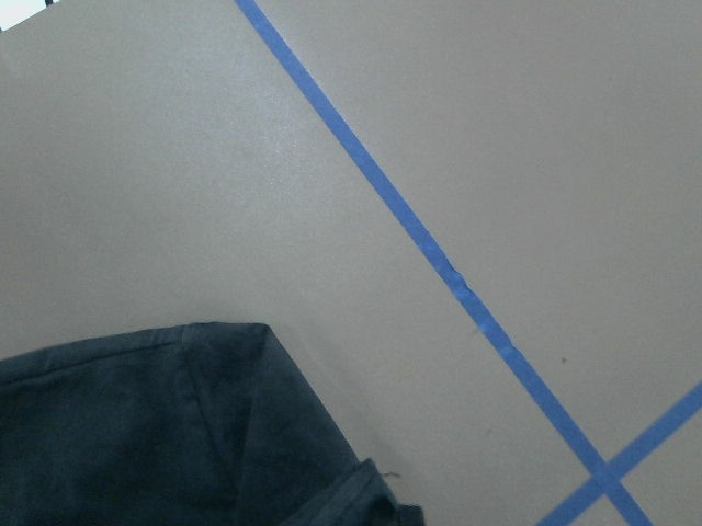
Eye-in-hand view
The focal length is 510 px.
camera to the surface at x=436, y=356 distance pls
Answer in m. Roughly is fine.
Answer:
0.27 m
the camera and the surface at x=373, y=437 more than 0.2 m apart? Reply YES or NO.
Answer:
YES
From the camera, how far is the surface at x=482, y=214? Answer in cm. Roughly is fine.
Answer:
29 cm
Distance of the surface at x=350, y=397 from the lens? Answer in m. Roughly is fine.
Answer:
0.26 m
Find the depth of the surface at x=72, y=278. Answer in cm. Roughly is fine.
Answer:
27 cm
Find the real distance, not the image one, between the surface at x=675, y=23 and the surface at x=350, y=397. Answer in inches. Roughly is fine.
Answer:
12 in
